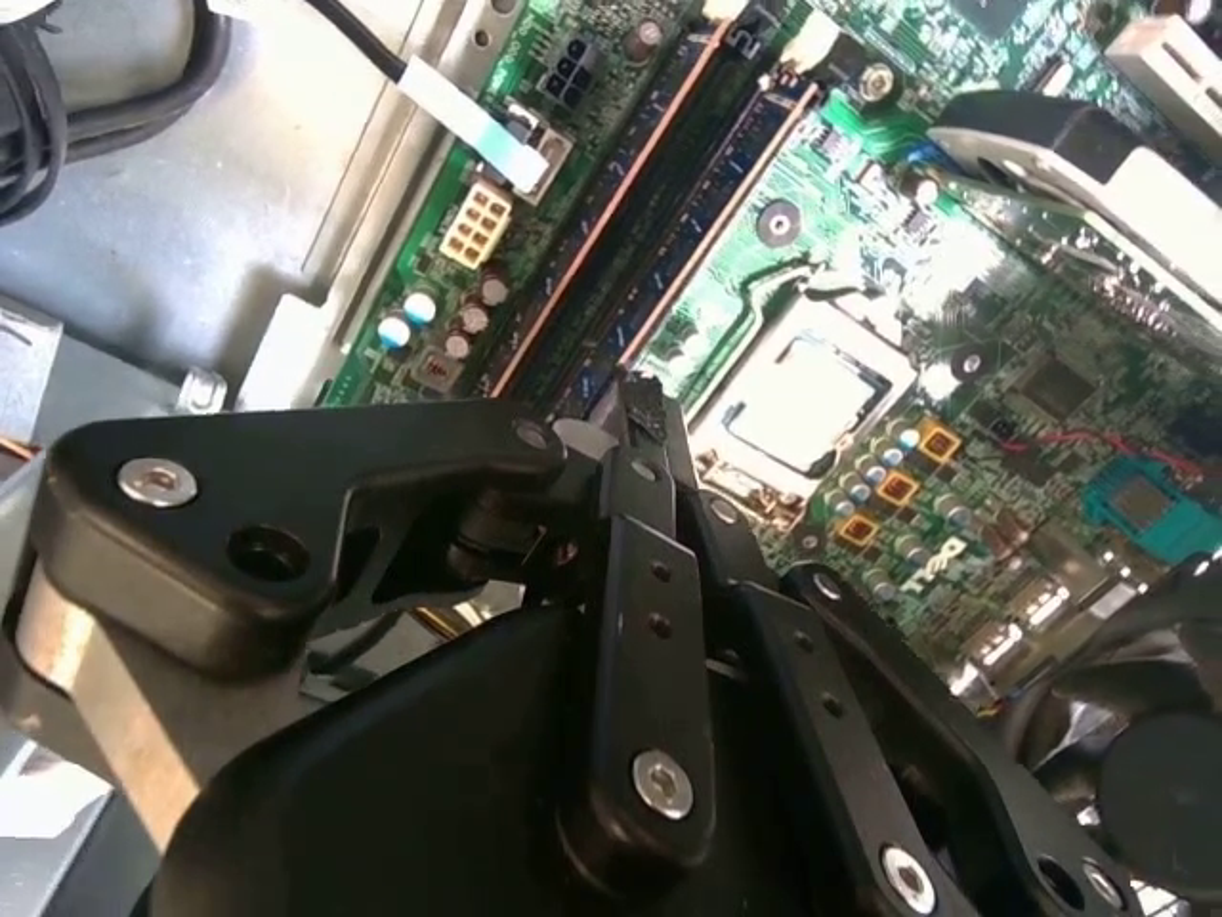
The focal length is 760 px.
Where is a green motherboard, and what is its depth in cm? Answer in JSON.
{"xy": [736, 195], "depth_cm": 16.2}
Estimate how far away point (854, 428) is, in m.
0.226
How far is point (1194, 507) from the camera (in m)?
0.221
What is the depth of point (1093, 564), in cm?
24.4
